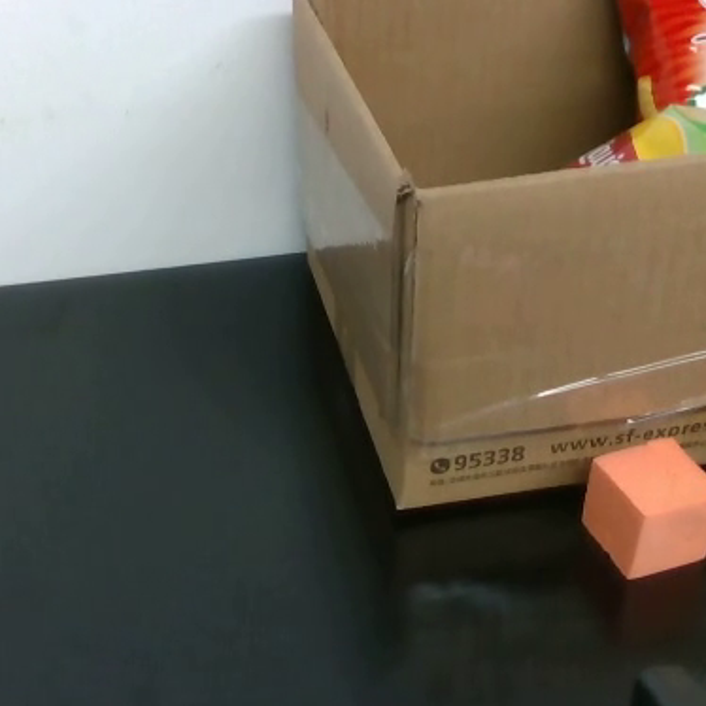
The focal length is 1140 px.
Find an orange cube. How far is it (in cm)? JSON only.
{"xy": [652, 512], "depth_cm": 43.3}
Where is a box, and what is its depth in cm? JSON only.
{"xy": [538, 318], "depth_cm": 42.1}
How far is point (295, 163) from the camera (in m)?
0.625
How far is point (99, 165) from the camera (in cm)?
60.7
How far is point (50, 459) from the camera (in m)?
0.522
